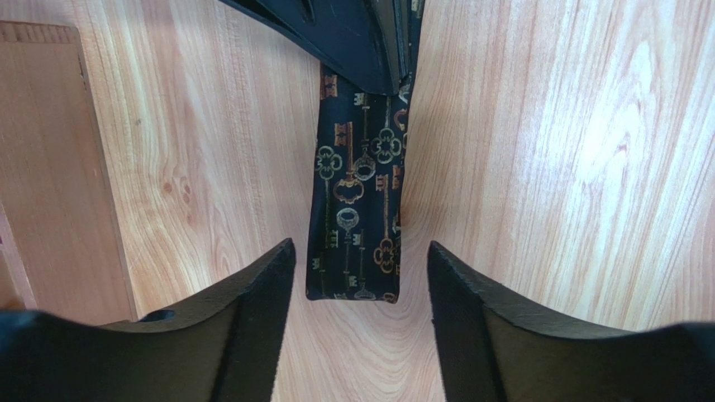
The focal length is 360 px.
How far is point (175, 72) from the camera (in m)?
0.159
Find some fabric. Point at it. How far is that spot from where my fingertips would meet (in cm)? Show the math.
Where the fingertips would meet: at (360, 251), depth ~ 14.9 cm
Fabric: at (356, 233), depth ~ 13.8 cm
Forward = object depth - fingertip depth = 13.8 - 14.9 = -1.1 cm
Right of the fingertips ~ -0.2 cm
Down from the fingertips ~ -0.8 cm
Straight-line distance = sqrt(forward**2 + right**2 + down**2) = sqrt((-1.1)**2 + (-0.2)**2 + (-0.8)**2) = 1.4 cm
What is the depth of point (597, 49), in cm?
12.3
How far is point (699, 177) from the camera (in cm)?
13.0
